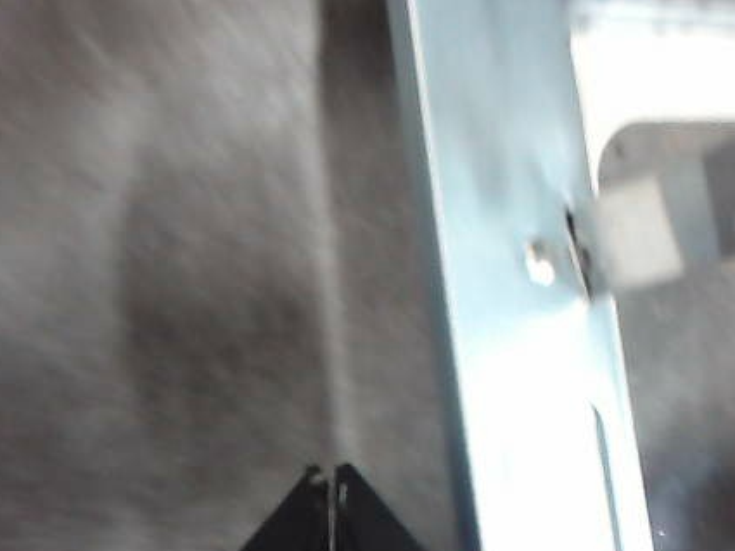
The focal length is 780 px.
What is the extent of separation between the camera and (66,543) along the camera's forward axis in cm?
12.2

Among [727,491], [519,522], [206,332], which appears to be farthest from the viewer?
[727,491]

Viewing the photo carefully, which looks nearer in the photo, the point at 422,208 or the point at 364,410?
the point at 422,208

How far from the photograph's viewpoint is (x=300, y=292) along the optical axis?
14.7 cm

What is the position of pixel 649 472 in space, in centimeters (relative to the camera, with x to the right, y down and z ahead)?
(6.3, 4.4, 17.8)

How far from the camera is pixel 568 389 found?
0.13 meters

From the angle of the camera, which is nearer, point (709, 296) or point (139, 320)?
point (139, 320)

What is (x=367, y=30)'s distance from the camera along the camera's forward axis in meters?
0.16

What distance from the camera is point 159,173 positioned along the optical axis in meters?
0.14

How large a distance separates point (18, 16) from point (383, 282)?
0.08m

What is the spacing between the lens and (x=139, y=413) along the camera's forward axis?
130 mm

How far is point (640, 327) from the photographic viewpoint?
7.22 inches

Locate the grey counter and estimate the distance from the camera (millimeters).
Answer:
(28,318), 125 millimeters

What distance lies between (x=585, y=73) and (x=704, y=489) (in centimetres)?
10.0

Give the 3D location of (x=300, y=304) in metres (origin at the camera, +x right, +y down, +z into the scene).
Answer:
(-0.013, 0.006, 0.147)

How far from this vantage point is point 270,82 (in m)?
0.15

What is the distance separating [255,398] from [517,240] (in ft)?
0.18

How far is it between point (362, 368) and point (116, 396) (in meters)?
0.05
